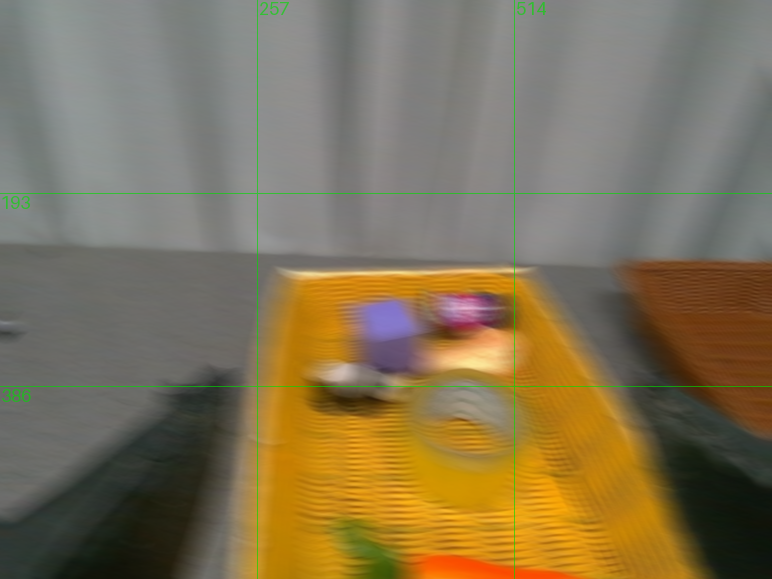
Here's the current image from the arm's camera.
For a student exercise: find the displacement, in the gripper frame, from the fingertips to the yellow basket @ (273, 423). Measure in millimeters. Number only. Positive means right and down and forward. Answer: -95, +199, +190
